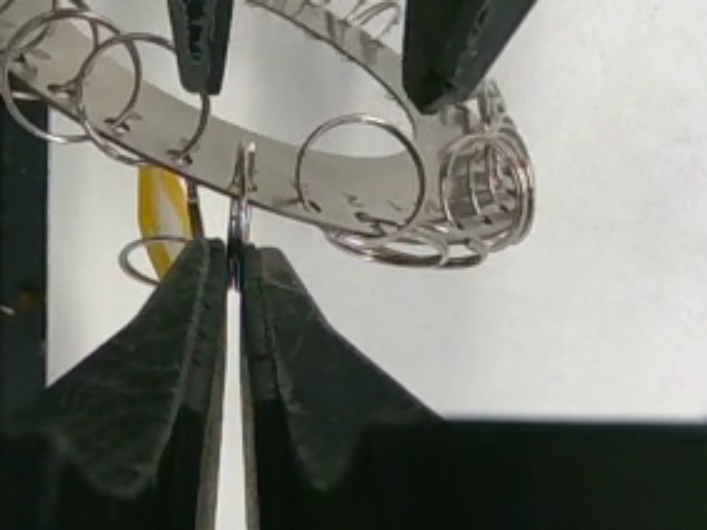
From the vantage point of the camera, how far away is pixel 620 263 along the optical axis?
0.393 m

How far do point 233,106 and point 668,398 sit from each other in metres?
0.223

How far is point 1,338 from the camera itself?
366 mm

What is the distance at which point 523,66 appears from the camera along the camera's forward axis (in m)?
0.345

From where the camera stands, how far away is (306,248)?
0.364 meters

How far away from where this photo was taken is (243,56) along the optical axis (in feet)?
1.064

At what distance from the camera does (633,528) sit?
3.4 centimetres

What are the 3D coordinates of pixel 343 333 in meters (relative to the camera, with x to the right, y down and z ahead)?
(-0.005, 0.025, 0.385)

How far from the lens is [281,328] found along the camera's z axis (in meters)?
0.106

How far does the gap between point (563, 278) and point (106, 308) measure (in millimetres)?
174

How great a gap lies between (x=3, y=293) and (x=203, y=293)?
0.869 feet

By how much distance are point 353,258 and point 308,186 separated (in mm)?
213

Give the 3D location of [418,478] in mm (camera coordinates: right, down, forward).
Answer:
(2, 7, 35)

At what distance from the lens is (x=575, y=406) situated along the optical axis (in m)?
0.422

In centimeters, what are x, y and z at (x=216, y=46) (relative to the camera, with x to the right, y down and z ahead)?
(-1.5, -2.4, 10.7)

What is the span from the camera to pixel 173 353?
0.098 metres

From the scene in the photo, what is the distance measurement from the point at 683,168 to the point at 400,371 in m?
0.131
